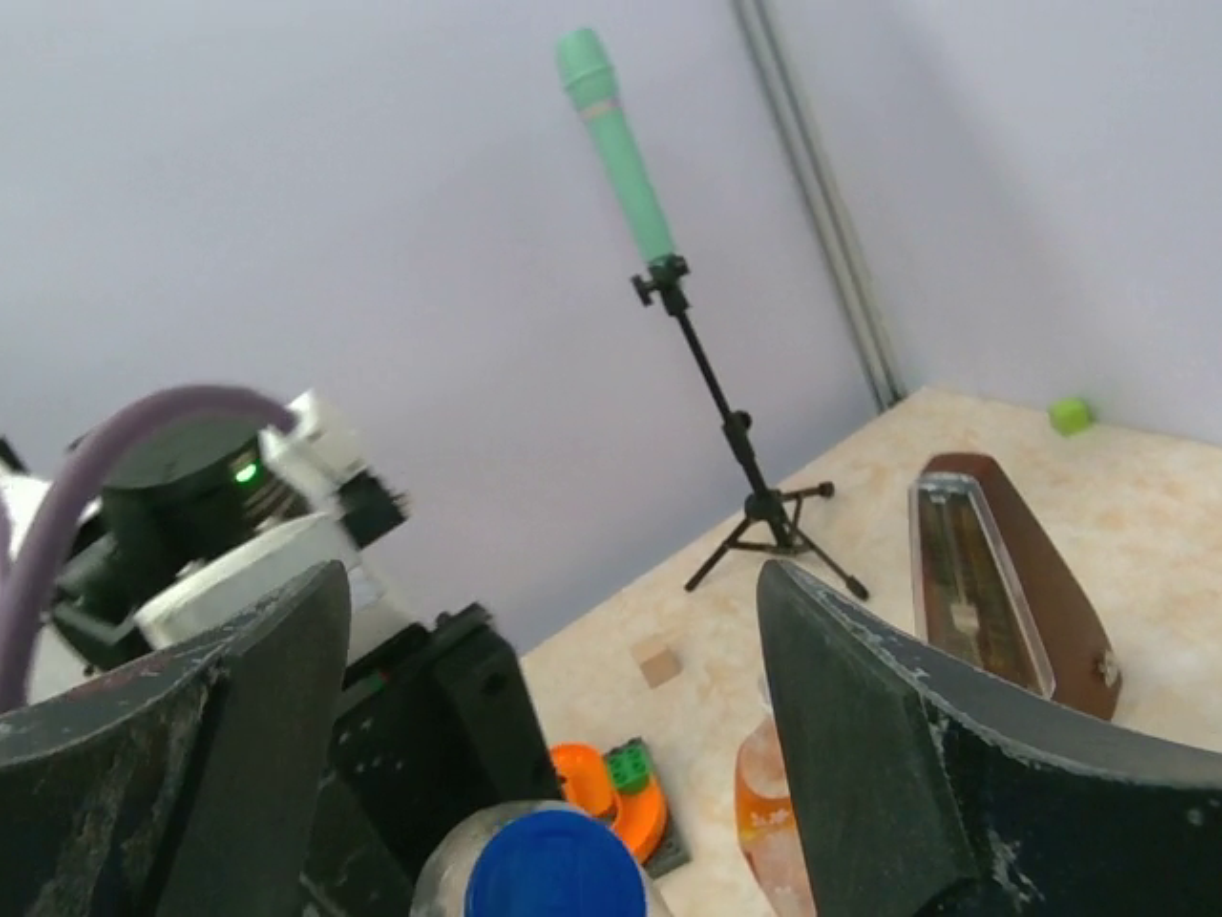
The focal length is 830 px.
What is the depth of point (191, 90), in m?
0.709
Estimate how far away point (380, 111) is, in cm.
76.3
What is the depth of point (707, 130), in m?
0.874
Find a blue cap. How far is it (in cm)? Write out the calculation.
Pixel: (556, 870)
Endpoints: (476, 863), (634, 863)
Size in the image = 634 − 476 = 158 px
Real size ≈ 2.7 cm
Distance = focal length × real size ÷ size in the image = 830 × 2.7 ÷ 158 = 14.2 cm
